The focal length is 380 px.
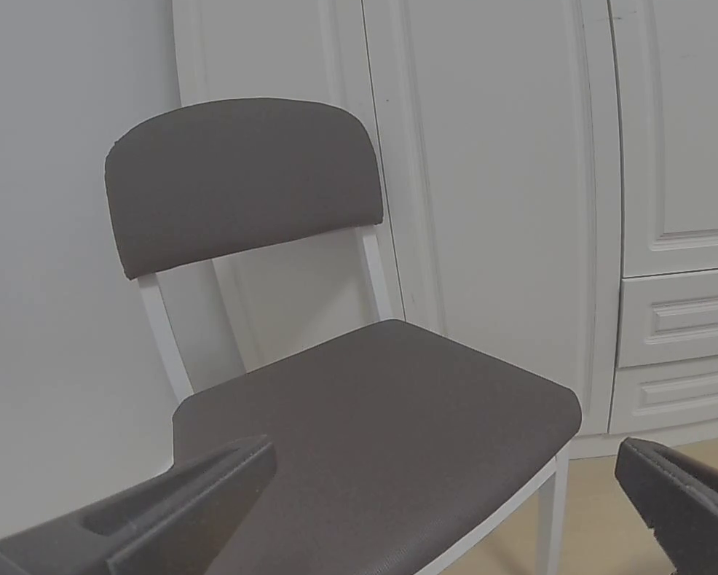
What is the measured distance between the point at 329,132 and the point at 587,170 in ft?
1.366

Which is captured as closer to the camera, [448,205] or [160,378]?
[448,205]

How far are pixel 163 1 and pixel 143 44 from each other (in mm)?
163

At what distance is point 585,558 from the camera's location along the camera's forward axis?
514 millimetres

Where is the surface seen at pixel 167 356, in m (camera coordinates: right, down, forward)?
(-0.264, 0.094, 0.502)

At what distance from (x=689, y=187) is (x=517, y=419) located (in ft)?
1.678

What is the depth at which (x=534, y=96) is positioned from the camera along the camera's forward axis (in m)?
0.502

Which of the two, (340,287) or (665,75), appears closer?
(665,75)

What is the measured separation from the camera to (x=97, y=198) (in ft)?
2.443

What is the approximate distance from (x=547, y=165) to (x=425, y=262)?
0.877 ft

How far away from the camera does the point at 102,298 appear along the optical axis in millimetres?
757

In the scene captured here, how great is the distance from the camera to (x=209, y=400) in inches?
19.10

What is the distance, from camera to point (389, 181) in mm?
625

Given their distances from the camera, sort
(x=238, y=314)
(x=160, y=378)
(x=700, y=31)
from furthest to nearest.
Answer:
(x=160, y=378) > (x=238, y=314) > (x=700, y=31)

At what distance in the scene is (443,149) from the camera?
22.76 inches

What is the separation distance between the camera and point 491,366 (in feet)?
1.409

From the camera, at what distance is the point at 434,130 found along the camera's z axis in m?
0.572

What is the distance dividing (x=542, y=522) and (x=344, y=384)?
31.4 centimetres

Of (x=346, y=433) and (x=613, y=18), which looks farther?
(x=613, y=18)

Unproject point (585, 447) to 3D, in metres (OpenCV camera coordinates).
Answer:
(0.487, 0.371, 0.709)

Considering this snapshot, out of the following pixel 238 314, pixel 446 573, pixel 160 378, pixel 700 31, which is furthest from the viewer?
pixel 160 378

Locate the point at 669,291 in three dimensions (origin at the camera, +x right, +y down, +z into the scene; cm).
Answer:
(54.2, 1.5, 52.4)

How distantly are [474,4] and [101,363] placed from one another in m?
0.975
